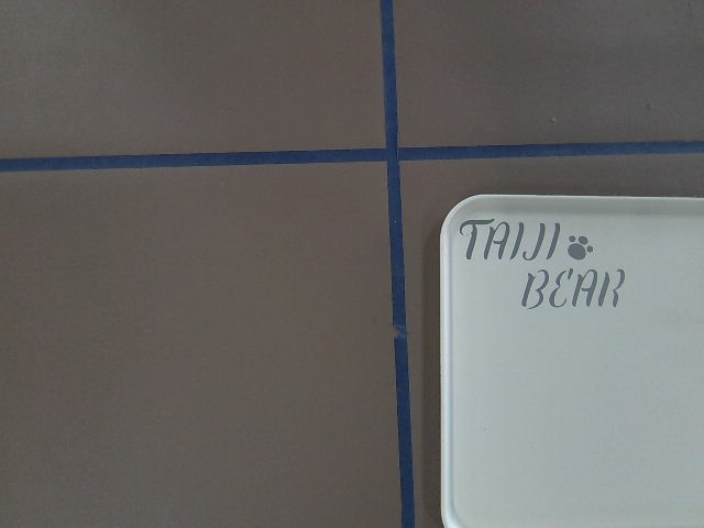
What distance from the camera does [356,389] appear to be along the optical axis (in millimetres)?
387

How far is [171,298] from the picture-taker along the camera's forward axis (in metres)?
0.385

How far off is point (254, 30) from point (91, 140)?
0.150m

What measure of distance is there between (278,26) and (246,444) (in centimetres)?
32.0

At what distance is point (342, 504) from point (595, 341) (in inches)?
9.02

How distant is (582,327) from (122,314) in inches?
13.76

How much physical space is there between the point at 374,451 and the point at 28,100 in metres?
0.373

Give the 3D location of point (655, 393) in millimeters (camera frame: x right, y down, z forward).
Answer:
(233, 98, 394)

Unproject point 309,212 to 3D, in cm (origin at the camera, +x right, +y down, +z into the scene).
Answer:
(-3.3, -4.1, 39.1)

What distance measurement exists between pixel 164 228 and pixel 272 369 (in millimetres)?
134

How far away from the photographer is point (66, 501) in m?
0.376

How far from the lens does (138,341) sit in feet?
1.256

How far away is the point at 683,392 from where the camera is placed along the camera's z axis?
395 millimetres

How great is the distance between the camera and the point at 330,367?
0.387m

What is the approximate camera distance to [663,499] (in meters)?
0.390

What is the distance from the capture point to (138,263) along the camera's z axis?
15.16 inches

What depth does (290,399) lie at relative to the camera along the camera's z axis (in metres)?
0.385

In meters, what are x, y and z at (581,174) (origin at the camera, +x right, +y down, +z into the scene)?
(0.179, -0.072, 0.400)
